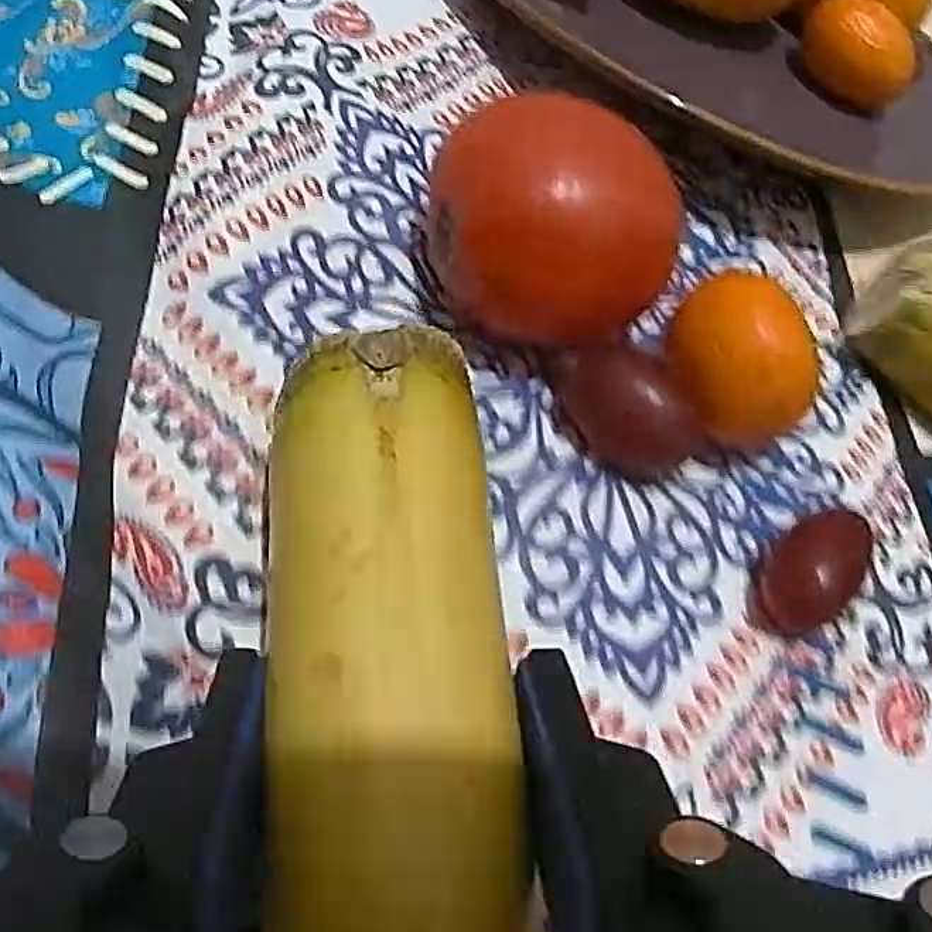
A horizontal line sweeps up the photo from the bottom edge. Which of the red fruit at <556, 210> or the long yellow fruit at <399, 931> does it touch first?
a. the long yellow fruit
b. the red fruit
a
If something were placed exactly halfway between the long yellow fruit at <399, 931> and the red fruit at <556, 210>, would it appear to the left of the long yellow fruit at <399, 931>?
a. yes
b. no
b
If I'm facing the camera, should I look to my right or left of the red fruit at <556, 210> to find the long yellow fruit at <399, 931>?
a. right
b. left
a
